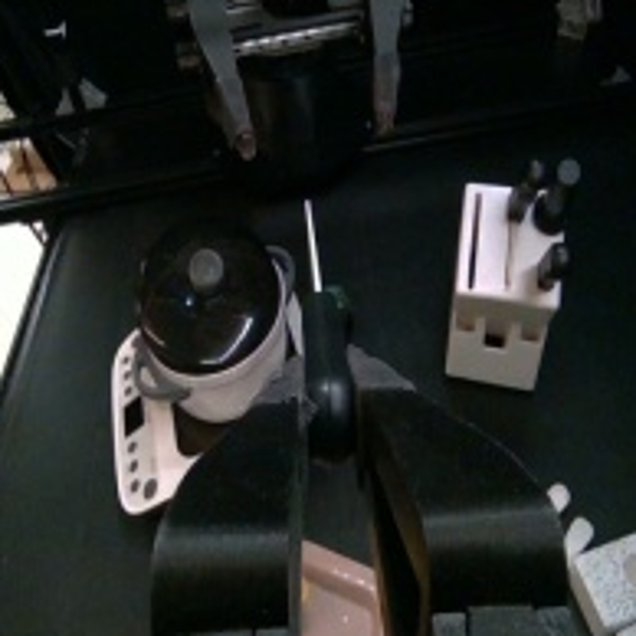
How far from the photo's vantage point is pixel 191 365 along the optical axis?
382 millimetres

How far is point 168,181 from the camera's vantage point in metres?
0.622

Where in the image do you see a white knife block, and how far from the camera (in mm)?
[506, 283], 374 mm

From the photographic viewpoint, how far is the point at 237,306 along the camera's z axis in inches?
15.43

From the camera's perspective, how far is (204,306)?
1.289 feet

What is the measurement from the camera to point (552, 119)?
0.614 meters

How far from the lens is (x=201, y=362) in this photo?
0.380 metres

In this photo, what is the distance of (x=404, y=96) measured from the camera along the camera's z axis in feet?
2.178

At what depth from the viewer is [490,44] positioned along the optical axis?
0.696m
